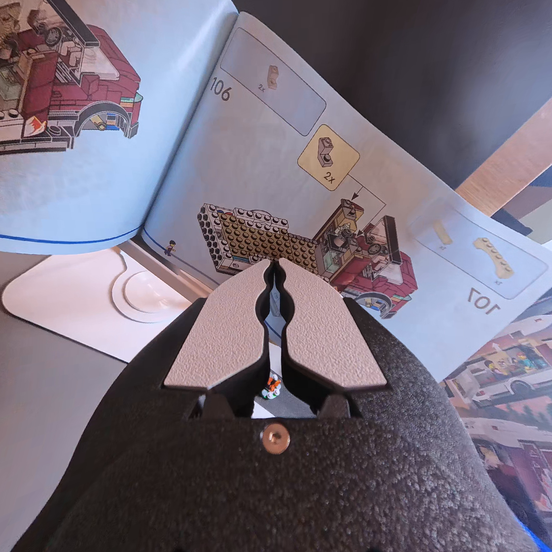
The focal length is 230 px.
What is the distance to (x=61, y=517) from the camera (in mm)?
42

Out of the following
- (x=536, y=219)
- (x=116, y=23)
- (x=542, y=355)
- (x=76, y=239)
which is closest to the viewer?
(x=116, y=23)

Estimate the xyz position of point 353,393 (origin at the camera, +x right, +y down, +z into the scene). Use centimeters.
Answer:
(2.1, 3.2, 6.2)

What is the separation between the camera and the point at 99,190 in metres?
0.113

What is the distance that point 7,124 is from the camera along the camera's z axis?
9.2cm

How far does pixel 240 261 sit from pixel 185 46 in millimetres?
100

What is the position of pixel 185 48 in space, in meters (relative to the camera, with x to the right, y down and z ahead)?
(-0.039, -0.098, 0.100)

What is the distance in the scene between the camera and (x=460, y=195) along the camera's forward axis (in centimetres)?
11.4

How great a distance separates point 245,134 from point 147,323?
0.245 m

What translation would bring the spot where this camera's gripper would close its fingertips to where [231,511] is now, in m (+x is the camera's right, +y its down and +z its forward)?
(-0.007, 0.049, -0.104)

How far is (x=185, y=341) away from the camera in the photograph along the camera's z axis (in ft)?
0.251

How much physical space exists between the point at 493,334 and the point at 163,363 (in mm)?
165

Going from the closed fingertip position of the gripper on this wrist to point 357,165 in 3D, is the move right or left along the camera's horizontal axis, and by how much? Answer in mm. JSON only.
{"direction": "right", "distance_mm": 39}

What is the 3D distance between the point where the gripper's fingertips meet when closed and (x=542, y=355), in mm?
314

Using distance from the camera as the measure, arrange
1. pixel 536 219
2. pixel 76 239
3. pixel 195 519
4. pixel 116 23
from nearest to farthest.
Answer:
pixel 195 519, pixel 116 23, pixel 76 239, pixel 536 219

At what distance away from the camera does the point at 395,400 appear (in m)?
0.061

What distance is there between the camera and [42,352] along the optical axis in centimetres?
21.8

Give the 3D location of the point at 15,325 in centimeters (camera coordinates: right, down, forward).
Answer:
(-24.7, 4.7, 22.0)

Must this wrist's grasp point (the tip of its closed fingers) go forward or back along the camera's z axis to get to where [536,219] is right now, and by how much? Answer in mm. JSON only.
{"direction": "forward", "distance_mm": 125}

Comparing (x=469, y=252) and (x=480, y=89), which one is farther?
(x=469, y=252)

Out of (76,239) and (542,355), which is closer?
(76,239)

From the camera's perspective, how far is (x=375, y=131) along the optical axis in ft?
0.339

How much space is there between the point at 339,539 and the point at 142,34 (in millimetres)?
162

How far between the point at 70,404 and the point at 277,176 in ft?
0.864

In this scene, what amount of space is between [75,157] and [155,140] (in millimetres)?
35

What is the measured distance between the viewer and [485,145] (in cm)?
10.5

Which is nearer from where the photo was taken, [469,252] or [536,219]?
[469,252]
